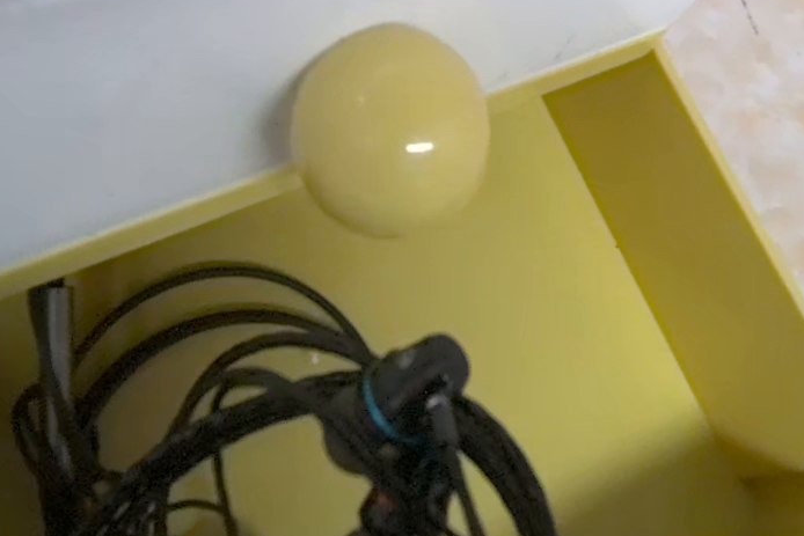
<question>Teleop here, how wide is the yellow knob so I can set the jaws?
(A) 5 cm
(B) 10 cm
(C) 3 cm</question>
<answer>C</answer>
